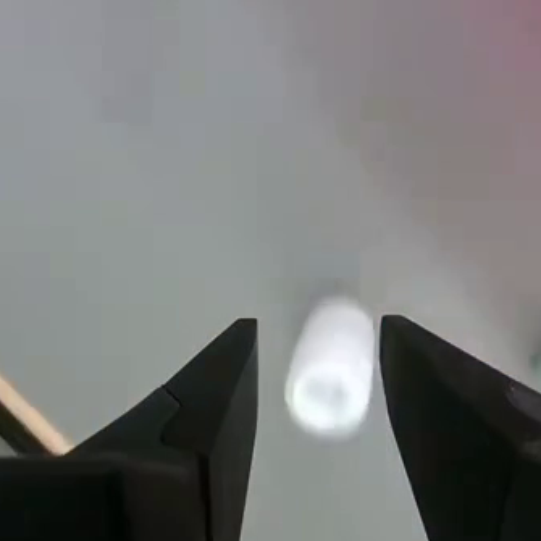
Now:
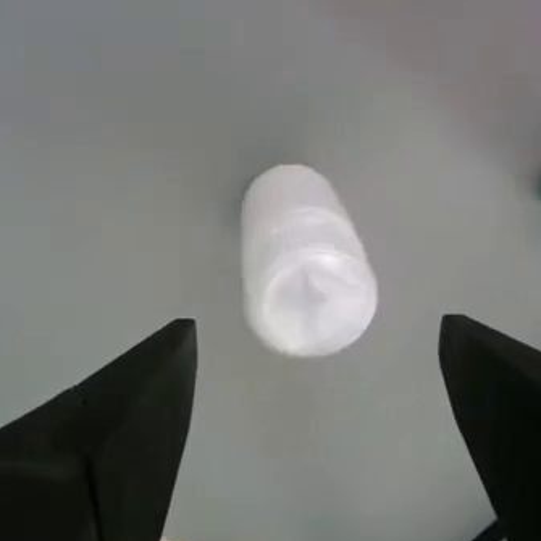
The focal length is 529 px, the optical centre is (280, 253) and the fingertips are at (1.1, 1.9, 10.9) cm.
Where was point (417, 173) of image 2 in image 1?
[438, 326]
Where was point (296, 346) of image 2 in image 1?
[322, 426]
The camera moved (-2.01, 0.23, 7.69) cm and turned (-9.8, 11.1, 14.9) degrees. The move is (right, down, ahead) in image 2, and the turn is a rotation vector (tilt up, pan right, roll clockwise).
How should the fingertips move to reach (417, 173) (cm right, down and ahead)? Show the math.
In image 1: (438, 326)
Lens distortion: small
With the camera's turn undone = (438, 326) rotated by (9.8, -11.1, -14.9) degrees = (333, 206)
Disparity in x = 333 - 417 = -84 px
Pixels from centre = 333 - 280 = 53 px
Depth = (focal length * move right - pixels from centre * move ahead) / disparity = (529 * (-2.01) - 53 * 7.69) / (-84) = (-1063.29 - 407.57) / (-84) = -1470.86 / (-84) = 17.5 cm
Right of the camera = (x - centre x) * depth / focal length = (417 - 280) * 17.5 / 529 = 4.5 cm
Down from the camera = (y - centre y) * depth / focal length = (173 - 253) * 17.5 / 529 = -2.6 cm
From the fingertips = (right, down, depth) - fingertips = (4.5, -2.6, 17.5) - (1.1, 1.9, 10.9) = (3.4, -4.5, 6.6) cm
Is that point where the fingertips would close? no
